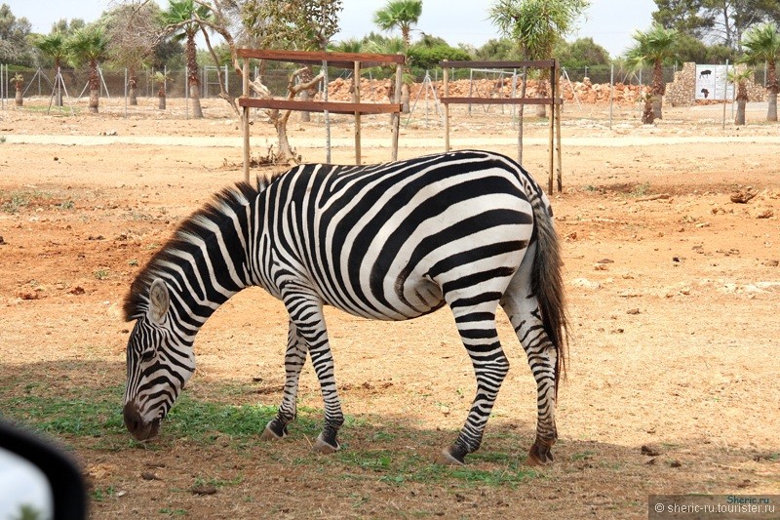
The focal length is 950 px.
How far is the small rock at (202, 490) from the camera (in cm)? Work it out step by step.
Opposite edges: (190, 489), (217, 489)
Actual size ≈ 13.7 cm
Size in the image = 217 − 190 = 27 px
Distance from the camera = focal length × actual size ÷ size in the image = 950 × 13.7 ÷ 27 = 482.0 cm
